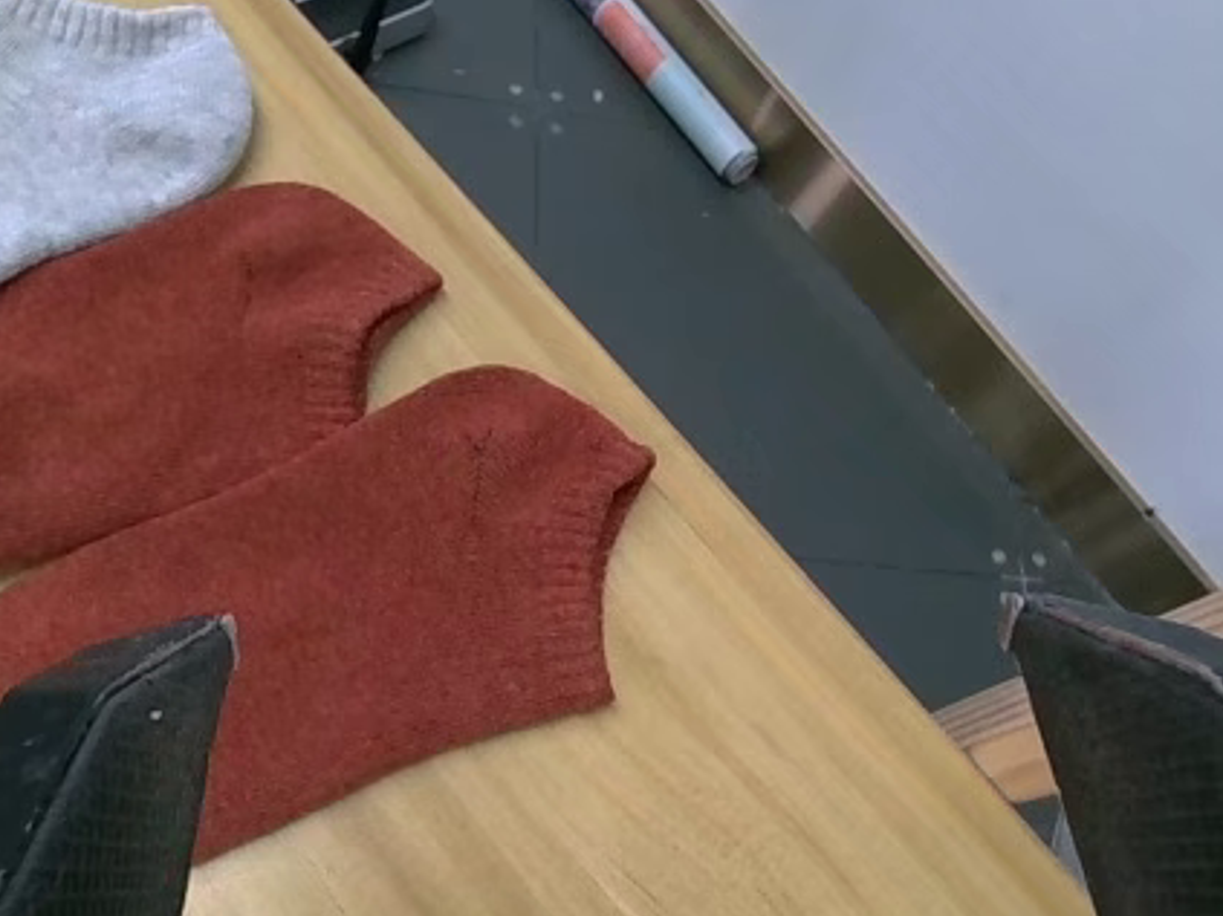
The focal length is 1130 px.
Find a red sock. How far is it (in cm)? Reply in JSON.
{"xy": [409, 573], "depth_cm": 27.3}
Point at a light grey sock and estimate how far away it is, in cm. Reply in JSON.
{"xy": [44, 119], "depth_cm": 30.5}
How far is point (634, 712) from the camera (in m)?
0.277
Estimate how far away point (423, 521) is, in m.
0.280
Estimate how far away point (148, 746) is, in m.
0.081
